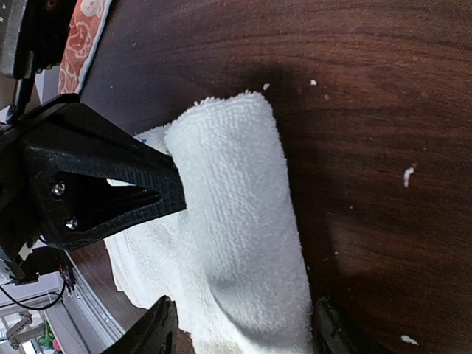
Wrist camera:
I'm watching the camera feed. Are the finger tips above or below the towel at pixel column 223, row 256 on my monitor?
In the picture, the finger tips are below the towel at pixel column 223, row 256.

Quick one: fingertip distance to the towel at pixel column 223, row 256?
Something like 3.1 centimetres.

